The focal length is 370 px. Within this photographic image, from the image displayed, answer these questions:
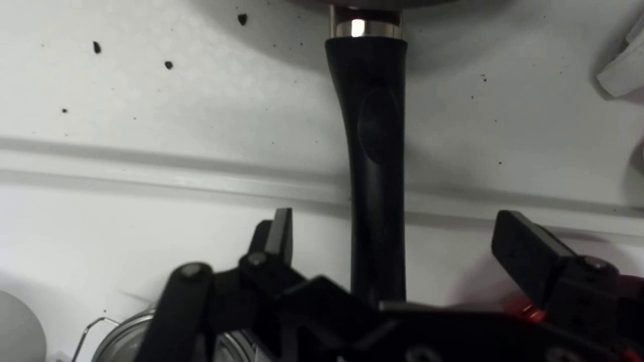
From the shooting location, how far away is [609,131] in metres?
0.253

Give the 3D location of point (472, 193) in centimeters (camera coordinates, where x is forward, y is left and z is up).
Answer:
(25.1, -10.2, -0.9)

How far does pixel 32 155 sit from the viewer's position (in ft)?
0.717

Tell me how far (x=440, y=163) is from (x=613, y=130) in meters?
0.123

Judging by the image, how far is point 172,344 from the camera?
0.272 ft

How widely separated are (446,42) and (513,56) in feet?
0.153

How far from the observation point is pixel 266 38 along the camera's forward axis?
0.227 m

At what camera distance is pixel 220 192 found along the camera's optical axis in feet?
0.757

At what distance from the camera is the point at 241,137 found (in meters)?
0.233

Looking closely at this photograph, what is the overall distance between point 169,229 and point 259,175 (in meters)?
0.068

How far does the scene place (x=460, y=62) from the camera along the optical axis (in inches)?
9.42

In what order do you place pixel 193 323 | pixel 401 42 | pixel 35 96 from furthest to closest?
pixel 35 96
pixel 401 42
pixel 193 323

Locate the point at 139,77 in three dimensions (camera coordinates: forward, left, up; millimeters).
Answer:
(224, 111, 63)

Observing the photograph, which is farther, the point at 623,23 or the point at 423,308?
the point at 623,23

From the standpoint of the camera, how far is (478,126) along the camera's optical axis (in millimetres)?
246

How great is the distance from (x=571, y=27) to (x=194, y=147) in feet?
0.838

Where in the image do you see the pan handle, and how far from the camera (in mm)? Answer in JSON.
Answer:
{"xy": [378, 145], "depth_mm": 170}

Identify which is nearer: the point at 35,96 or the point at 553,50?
the point at 35,96
